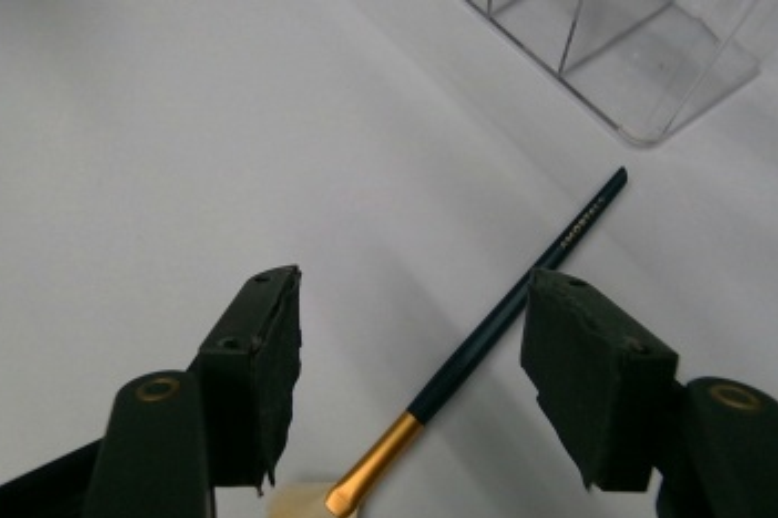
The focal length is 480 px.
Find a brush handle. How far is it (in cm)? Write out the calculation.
Position in the image: (448, 379)
Edges: (415, 417), (624, 174)
Size in pixels = √((624 - 415)² + (417 - 174)²) = 321 px
True size ≈ 10.6 cm
Distance = focal length × true size / size in pixels = 480 × 10.6 / 321 = 15.9 cm
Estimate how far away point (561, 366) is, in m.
0.09
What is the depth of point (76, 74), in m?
0.22
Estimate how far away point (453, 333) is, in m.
0.15
